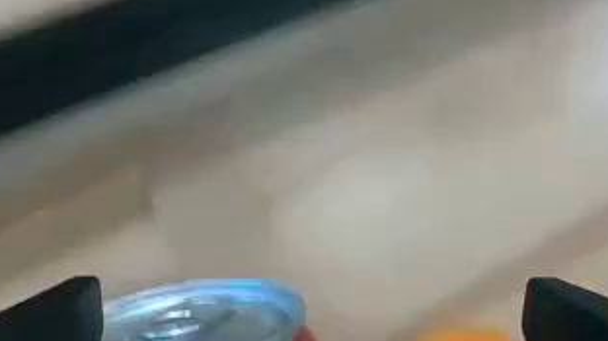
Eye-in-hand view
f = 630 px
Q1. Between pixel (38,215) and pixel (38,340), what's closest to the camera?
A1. pixel (38,340)

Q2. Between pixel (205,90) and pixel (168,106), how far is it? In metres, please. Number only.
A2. 0.010

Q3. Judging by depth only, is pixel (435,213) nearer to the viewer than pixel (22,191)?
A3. No

